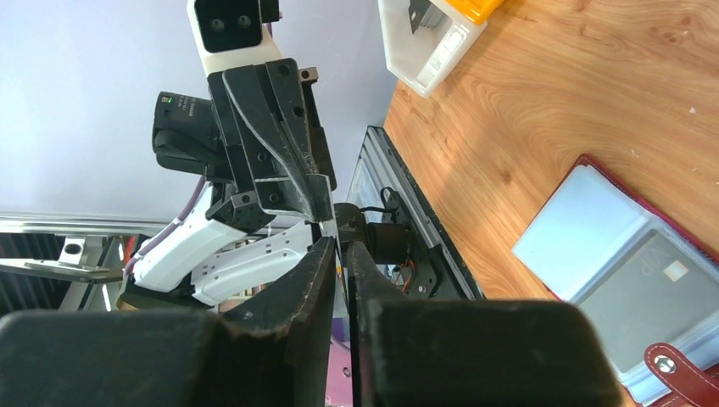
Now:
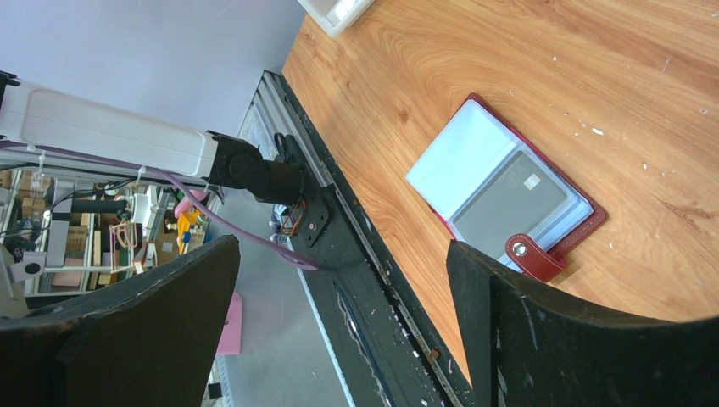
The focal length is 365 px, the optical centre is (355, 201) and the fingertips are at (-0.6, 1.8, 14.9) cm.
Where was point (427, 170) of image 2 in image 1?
[537, 242]
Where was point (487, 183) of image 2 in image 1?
[613, 265]
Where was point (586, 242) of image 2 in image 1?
out of view
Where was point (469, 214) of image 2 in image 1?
[594, 300]
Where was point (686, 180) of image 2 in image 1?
out of view
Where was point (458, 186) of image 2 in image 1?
[576, 264]
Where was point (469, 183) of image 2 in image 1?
[589, 262]
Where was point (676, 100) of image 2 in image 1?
out of view
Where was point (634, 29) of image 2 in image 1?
out of view
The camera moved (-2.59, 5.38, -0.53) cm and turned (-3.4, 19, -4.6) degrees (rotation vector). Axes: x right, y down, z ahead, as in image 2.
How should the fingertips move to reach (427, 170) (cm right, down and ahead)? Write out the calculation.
In image 1: (537, 242)
Lens distortion: small
Corrected for the turn = (537, 242) rotated by (3.4, -19, 4.6) degrees = (400, 226)
Disparity in y = 226 − 170 = 56 px
Pixels from centre = 226 − 201 = 25 px
Depth = (focal length × move down − pixels from centre × move ahead) / disparity = (365 × 5.38 − 25 × (-0.53)) / 56 = (1963.7 − (-13.25)) / 56 = 1976.95 / 56 = 35.3 cm
Right of the camera = (x − centre x) × depth / focal length = (427 − 355) × 35.3 / 365 = 7.0 cm
Down from the camera = (y − centre y) × depth / focal length = (170 − 201) × 35.3 / 365 = -3.0 cm
From the fingertips = (right, down, depth) − fingertips = (7.0, -3.0, 35.3) − (-0.6, 1.8, 14.9) = (7.6, -4.8, 20.4) cm
If I closed now, would that point be between the fingertips? no
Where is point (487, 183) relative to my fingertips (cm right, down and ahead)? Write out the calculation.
In image 1: (613, 265)
Lens distortion: small
Corrected for the turn = (613, 265) rotated by (3.4, -19, 4.6) degrees = (456, 248)
Disparity in y = 248 − 183 = 65 px
Pixels from centre = 248 − 201 = 47 px
Depth = (focal length × move down − pixels from centre × move ahead) / disparity = (365 × 5.38 − 47 × (-0.53)) / 65 = (1963.7 − (-24.91)) / 65 = 1988.61 / 65 = 30.6 cm
Right of the camera = (x − centre x) × depth / focal length = (487 − 355) × 30.6 / 365 = 11.1 cm
Down from the camera = (y − centre y) × depth / focal length = (183 − 201) × 30.6 / 365 = -1.5 cm
From the fingertips = (right, down, depth) − fingertips = (11.1, -1.5, 30.6) − (-0.6, 1.8, 14.9) = (11.7, -3.3, 15.7) cm
If I closed now, would that point be between the fingertips? no
